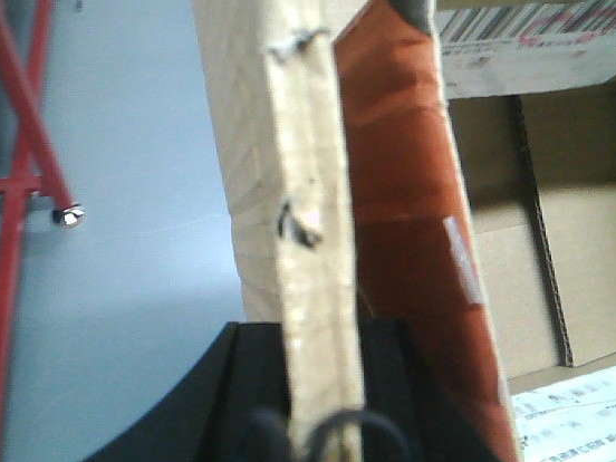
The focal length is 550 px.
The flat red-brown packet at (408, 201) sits 12.3 cm from the camera.
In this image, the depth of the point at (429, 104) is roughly 11.6 cm.
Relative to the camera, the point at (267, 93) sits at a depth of 9.0 cm.
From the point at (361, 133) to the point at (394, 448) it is 7.9 cm.
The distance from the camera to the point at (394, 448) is 7.9 cm.
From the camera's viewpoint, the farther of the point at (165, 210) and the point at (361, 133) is the point at (165, 210).
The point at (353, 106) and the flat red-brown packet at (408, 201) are 3.3 cm apart.
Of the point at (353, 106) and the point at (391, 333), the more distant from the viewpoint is the point at (353, 106).
